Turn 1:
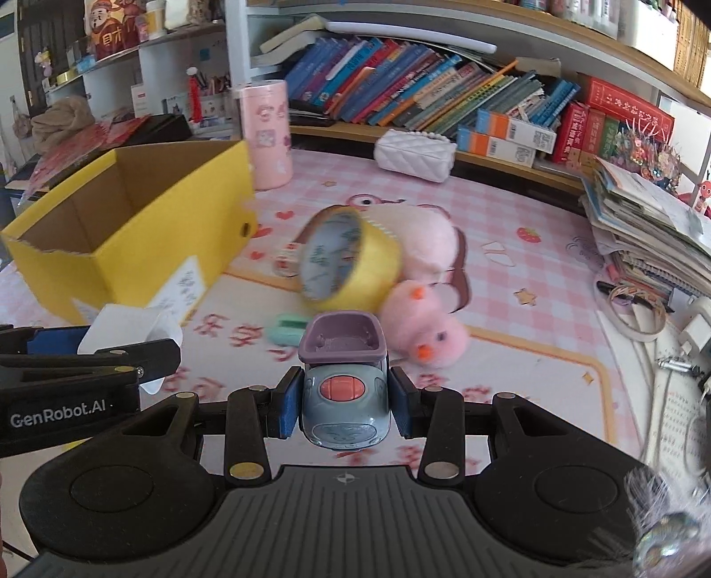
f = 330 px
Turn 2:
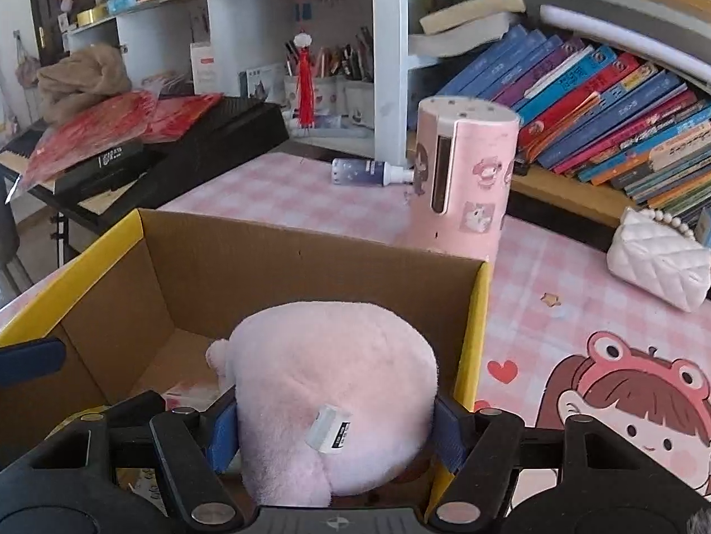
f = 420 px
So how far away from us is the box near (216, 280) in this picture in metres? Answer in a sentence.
That's 0.28 m.
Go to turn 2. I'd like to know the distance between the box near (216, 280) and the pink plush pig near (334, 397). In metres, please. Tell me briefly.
Somewhere around 0.20 m.
